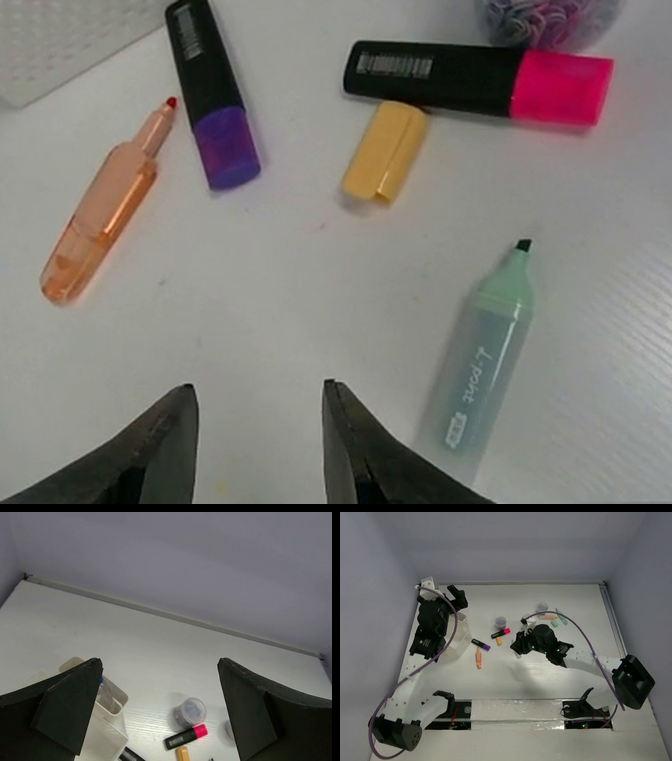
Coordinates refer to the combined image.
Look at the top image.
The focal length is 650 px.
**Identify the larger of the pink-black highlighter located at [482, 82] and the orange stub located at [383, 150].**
the pink-black highlighter

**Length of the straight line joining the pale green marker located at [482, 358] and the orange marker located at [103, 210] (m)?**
roughly 0.19 m

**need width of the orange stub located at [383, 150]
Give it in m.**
roughly 0.02 m

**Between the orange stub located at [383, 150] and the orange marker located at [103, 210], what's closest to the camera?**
the orange stub

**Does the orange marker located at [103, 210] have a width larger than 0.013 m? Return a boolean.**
true

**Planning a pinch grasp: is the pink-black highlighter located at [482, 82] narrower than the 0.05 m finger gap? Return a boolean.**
true

